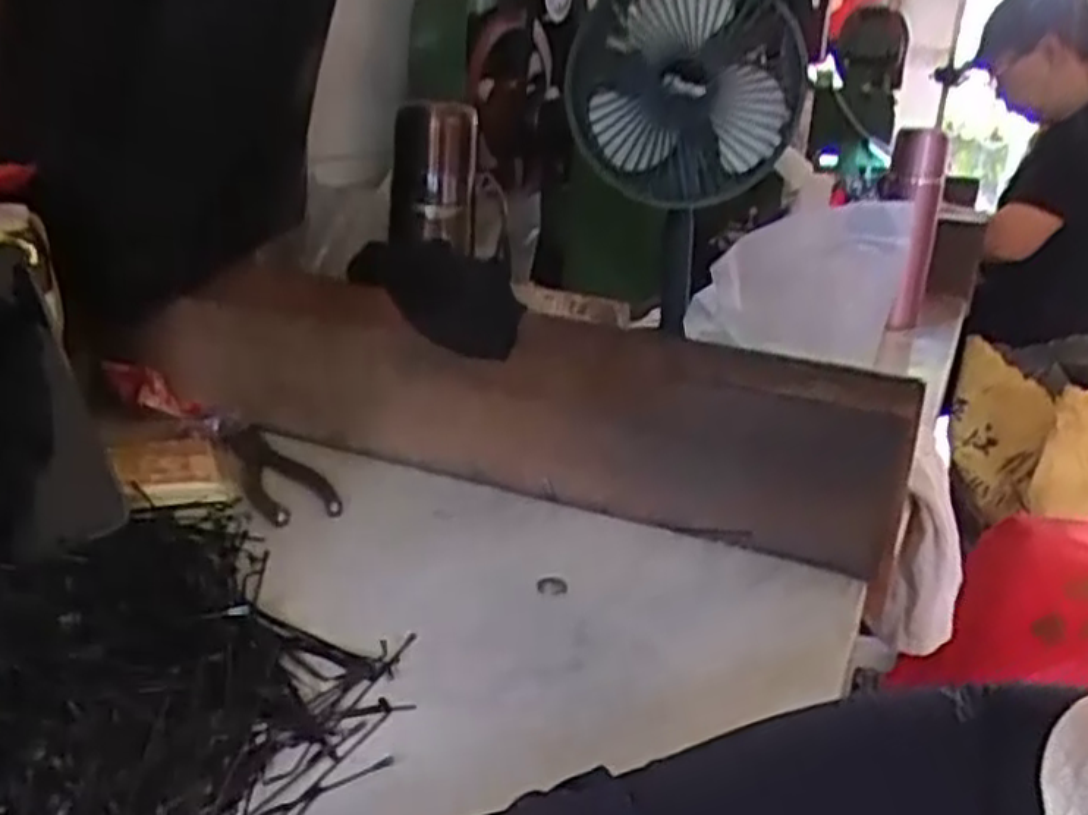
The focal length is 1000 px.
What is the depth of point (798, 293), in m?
0.585
